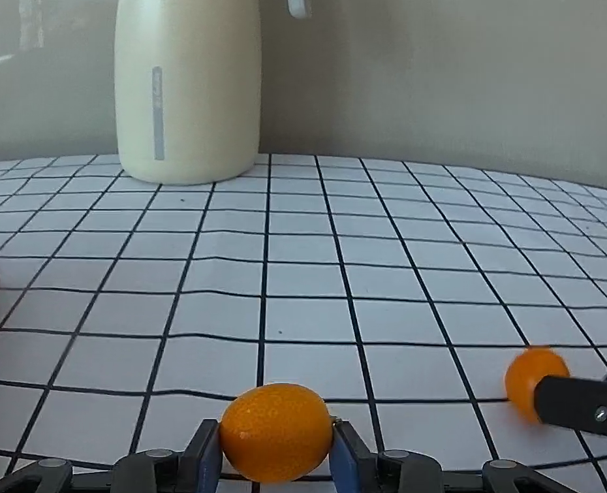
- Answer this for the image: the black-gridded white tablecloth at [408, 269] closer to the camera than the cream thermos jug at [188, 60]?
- Yes.
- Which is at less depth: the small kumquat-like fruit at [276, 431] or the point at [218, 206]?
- That's the small kumquat-like fruit at [276, 431].
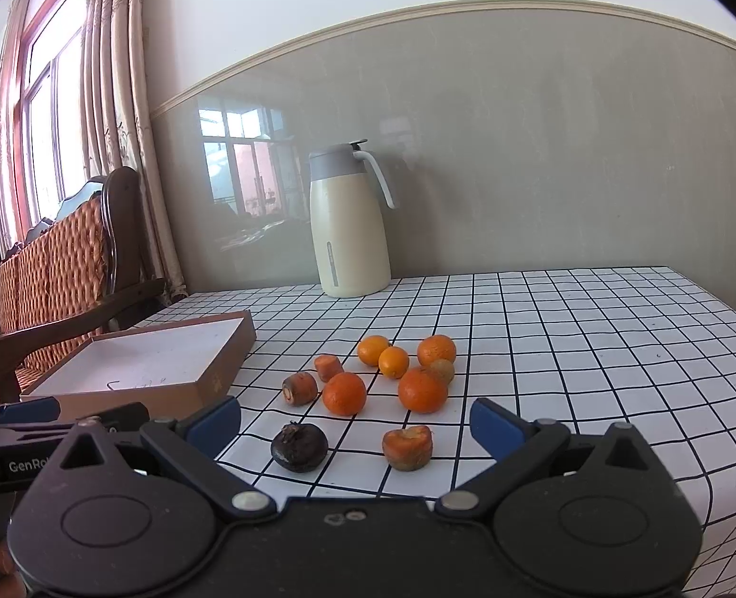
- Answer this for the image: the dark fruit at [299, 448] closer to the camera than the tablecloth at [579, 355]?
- Yes.
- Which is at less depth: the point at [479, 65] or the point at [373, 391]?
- That's the point at [373, 391].
